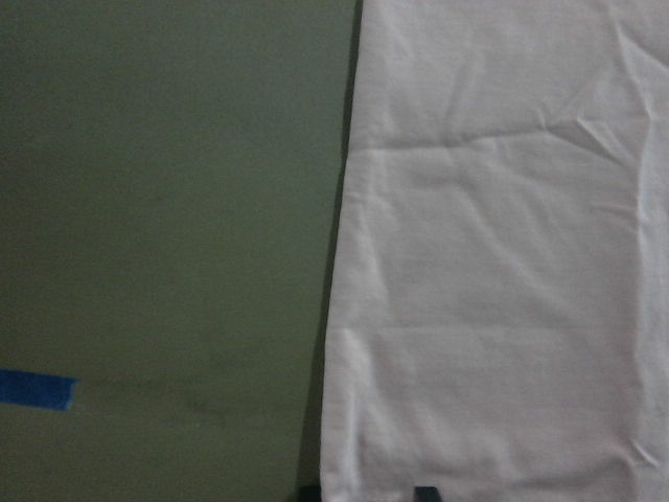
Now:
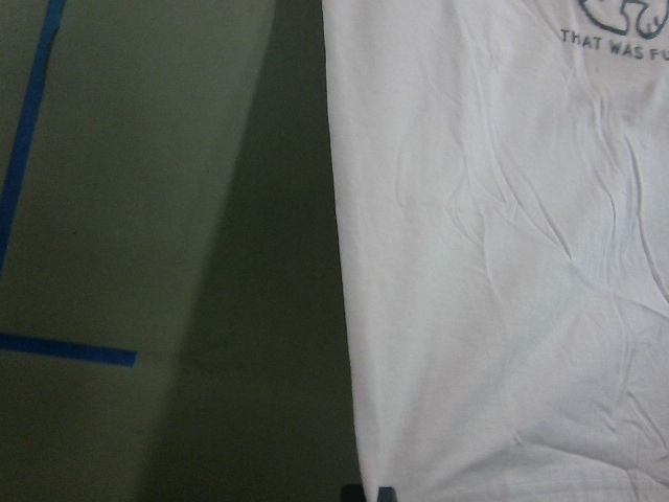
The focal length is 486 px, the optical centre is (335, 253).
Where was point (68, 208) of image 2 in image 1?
out of view
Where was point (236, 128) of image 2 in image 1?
out of view
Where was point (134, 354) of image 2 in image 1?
[68, 383]
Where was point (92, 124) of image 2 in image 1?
out of view
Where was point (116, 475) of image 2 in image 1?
out of view
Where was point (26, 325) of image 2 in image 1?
out of view
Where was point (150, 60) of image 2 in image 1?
out of view
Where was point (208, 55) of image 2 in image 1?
out of view
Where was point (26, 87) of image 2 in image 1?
out of view
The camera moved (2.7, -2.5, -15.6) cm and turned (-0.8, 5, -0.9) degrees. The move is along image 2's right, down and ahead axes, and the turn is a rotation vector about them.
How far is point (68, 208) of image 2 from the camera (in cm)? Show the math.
Same point in image 1: out of view, so can't triangulate
Depth ≈ 30.3 cm
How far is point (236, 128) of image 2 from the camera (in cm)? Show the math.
Same point in image 1: out of view, so can't triangulate
Depth ≈ 32.5 cm
